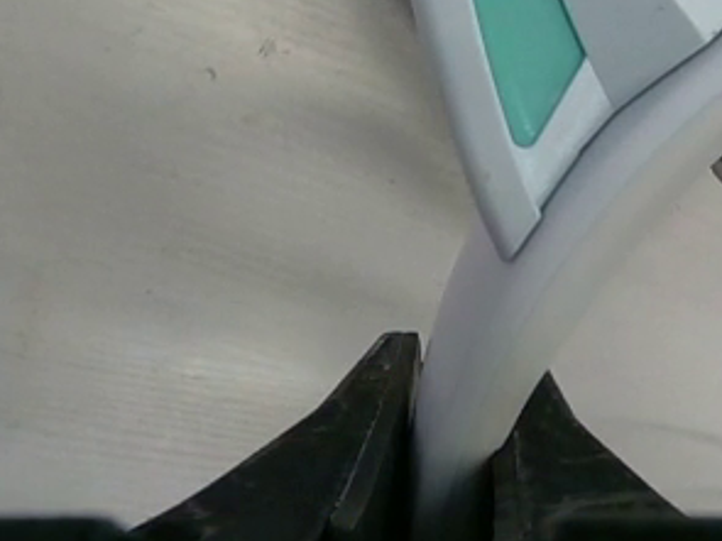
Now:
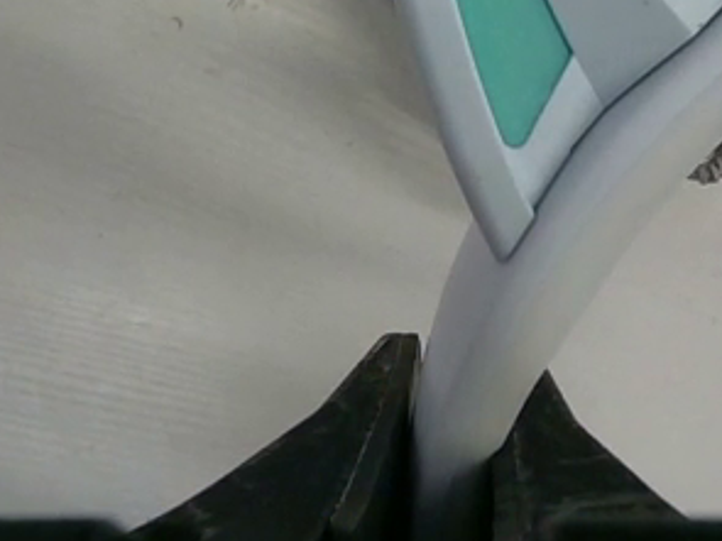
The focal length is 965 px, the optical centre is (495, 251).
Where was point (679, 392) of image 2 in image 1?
out of view
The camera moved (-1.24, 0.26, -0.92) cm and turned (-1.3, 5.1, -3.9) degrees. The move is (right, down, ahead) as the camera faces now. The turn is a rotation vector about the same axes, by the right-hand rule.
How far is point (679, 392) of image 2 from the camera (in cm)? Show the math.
In image 1: out of view, so can't triangulate
Depth ≈ 42.2 cm
